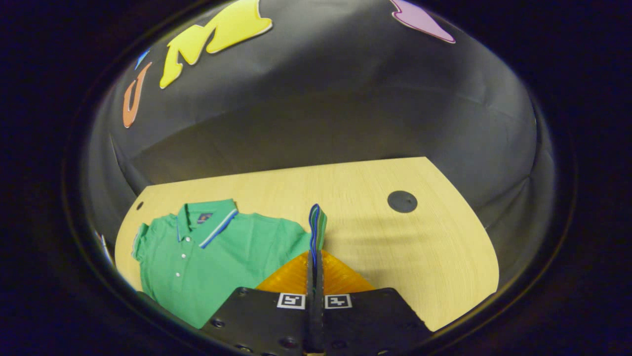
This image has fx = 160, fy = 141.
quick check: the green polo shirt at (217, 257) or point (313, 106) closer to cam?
The green polo shirt at (217, 257)
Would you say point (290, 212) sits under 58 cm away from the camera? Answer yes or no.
Yes
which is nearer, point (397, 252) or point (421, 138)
Point (397, 252)
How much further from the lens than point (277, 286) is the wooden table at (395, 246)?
8.9 cm
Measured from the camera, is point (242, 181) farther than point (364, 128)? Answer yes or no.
Yes
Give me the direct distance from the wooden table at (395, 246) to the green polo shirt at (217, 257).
26.1 cm
